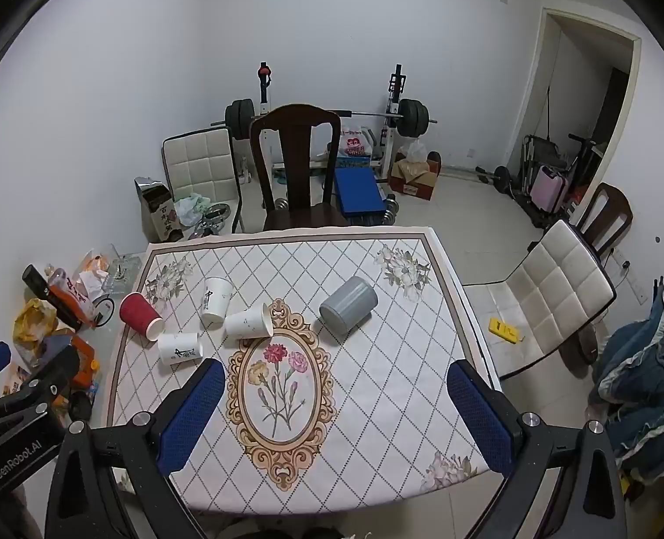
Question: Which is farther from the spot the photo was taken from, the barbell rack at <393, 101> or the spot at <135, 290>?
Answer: barbell rack at <393, 101>

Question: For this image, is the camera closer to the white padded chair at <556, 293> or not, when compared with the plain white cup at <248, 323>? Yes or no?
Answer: No.

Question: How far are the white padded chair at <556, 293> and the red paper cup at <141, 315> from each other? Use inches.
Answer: 51.1

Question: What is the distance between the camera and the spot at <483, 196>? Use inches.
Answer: 91.3

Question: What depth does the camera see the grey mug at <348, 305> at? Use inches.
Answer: 20.2

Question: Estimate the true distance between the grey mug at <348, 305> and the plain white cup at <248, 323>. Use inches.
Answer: 7.8

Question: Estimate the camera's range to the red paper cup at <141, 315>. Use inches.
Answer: 18.9

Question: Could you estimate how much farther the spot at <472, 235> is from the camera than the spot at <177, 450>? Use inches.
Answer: 72.2

